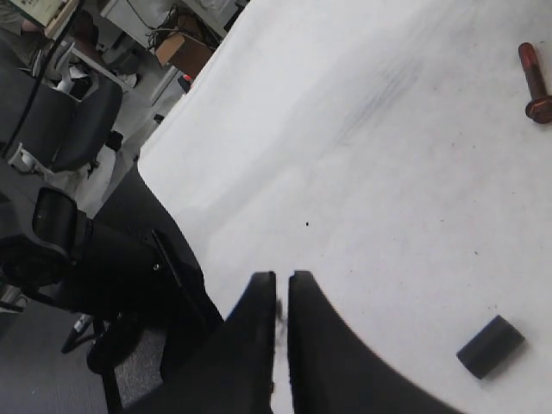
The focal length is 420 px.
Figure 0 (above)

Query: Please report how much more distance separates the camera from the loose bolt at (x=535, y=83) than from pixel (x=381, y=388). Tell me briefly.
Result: Roughly 223 mm farther from the camera.
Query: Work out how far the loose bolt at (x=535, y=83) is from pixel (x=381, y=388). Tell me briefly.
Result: It comes to 291 mm.
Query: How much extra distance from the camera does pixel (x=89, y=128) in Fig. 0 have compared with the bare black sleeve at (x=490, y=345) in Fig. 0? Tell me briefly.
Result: About 2118 mm further away.
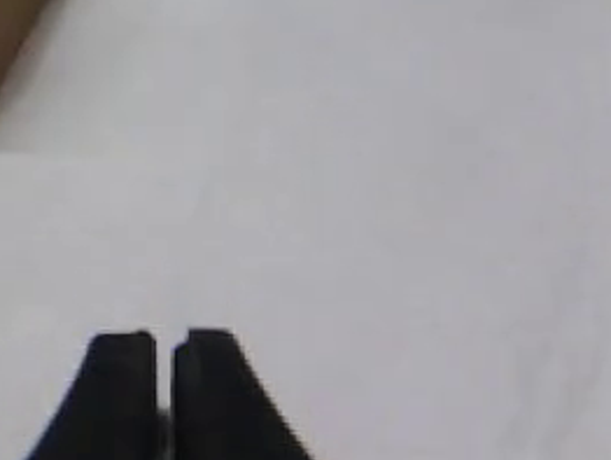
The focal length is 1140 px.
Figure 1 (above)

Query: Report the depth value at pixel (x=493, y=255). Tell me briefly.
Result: I'd estimate 337 mm.
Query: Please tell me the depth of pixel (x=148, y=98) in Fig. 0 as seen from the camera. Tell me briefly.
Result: That's 3022 mm.
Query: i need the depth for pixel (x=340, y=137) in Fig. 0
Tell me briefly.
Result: The camera is 408 mm from pixel (x=340, y=137) in Fig. 0.
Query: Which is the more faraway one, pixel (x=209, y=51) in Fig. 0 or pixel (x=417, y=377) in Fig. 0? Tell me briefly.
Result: Looks like pixel (x=209, y=51) in Fig. 0.
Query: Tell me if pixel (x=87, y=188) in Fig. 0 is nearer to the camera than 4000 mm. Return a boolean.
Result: True
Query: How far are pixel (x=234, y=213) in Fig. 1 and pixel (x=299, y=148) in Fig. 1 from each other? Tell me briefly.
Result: Just about 34 mm.
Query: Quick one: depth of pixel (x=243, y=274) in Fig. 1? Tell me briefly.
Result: It's about 346 mm away.
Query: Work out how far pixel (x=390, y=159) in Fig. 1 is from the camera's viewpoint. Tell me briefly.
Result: Pixel (x=390, y=159) in Fig. 1 sits about 369 mm away.
